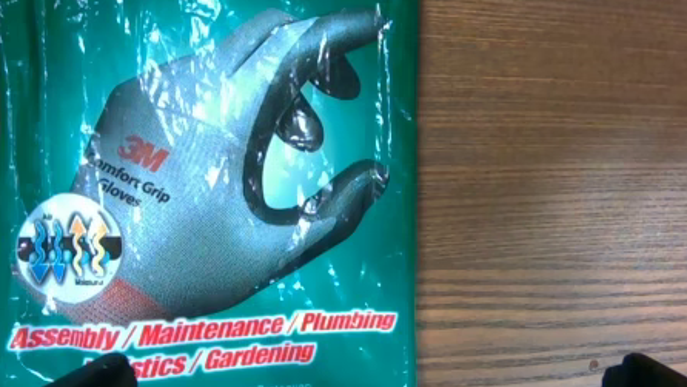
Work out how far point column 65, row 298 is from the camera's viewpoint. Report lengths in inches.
5.9 in
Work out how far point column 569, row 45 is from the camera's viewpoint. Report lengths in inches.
7.8 in
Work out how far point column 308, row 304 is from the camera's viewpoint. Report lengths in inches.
6.4 in
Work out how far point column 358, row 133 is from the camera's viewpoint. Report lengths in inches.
6.6 in
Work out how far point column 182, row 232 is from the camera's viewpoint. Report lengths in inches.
6.1 in
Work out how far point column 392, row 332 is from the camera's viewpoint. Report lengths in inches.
6.6 in
